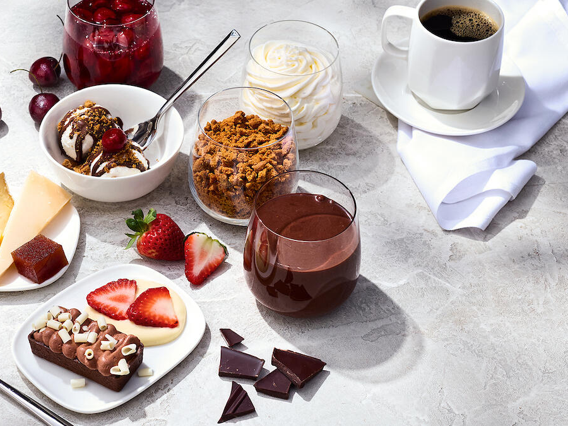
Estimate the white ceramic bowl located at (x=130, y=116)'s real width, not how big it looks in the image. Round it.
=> 12 cm
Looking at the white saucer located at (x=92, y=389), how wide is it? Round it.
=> 14 cm
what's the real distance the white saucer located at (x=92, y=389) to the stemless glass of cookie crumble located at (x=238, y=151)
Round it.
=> 22 cm
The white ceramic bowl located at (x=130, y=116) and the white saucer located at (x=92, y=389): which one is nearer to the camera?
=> the white saucer
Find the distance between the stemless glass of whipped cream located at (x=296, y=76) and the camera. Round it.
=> 90 cm
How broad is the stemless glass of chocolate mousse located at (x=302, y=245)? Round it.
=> 8 cm
